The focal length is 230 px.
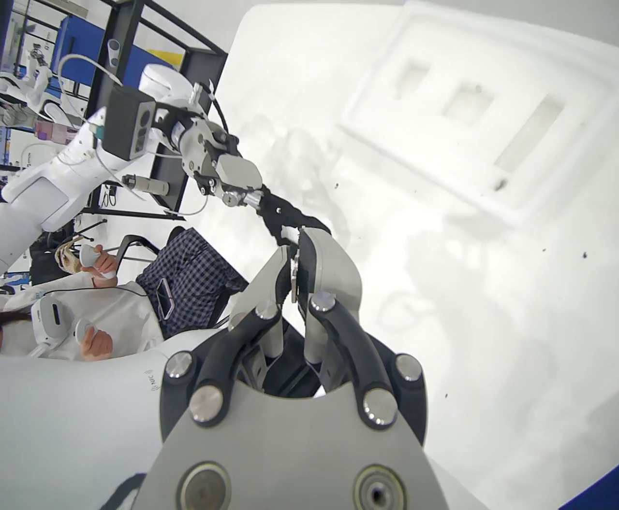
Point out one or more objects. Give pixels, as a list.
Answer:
- key (293, 276)

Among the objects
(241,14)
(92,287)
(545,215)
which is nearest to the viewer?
(545,215)

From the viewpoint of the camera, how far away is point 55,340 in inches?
24.11

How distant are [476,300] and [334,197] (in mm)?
278

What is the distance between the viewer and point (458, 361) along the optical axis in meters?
0.33

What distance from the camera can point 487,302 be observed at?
0.31 m

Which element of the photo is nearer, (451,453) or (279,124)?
(451,453)

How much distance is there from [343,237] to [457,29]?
13.65 inches

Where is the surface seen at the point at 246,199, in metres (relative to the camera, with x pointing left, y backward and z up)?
(0.072, -0.291, 0.060)

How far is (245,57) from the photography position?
1.814ft

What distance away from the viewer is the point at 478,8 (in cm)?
28.5

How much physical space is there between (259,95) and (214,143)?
331 mm

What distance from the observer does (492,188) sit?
0.28 meters

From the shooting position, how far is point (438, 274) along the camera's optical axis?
0.34 meters

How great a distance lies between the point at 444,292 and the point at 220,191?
0.35m

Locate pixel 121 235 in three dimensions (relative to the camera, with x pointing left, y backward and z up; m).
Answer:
(2.144, -2.657, 0.134)

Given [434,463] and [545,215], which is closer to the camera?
[545,215]

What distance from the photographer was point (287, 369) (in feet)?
2.79
